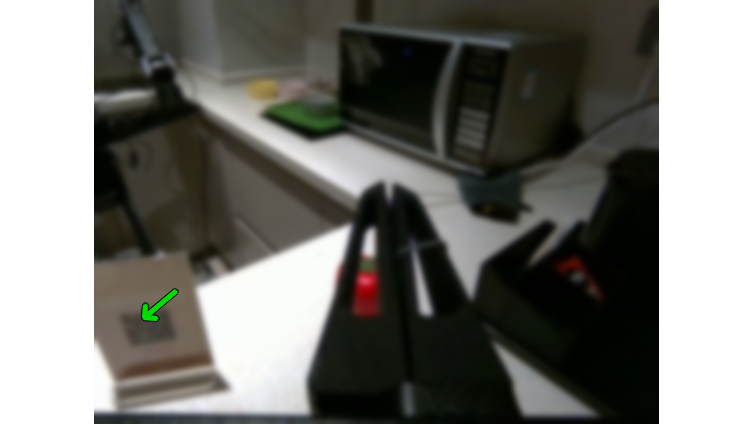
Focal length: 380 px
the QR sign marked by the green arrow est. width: 0.101 m
